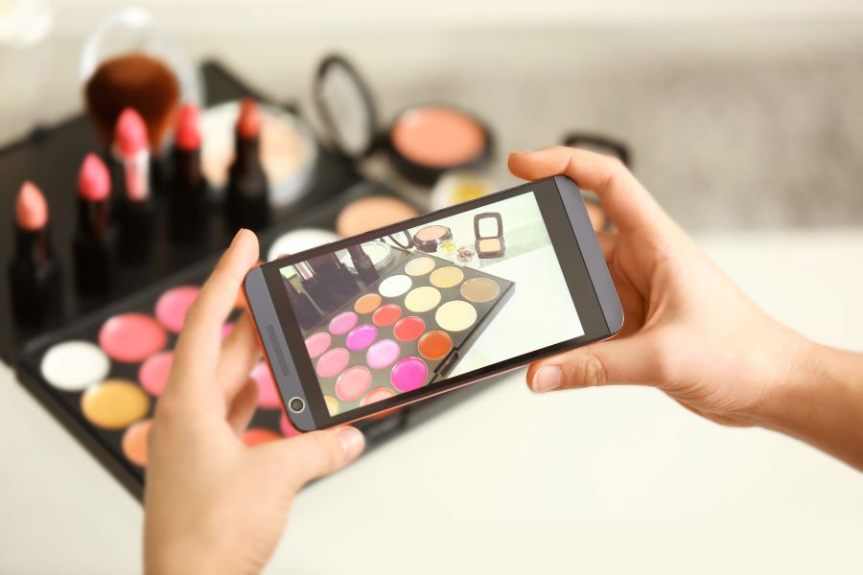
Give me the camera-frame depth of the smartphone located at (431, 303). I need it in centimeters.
approximately 72.5 cm
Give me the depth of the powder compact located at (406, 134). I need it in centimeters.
approximately 98.8 cm
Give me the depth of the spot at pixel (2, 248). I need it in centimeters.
approximately 87.1 cm
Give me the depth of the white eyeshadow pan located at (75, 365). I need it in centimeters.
approximately 82.4 cm
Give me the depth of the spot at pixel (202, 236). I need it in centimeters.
approximately 89.6 cm
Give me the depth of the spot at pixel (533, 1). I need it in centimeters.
approximately 113.0 cm
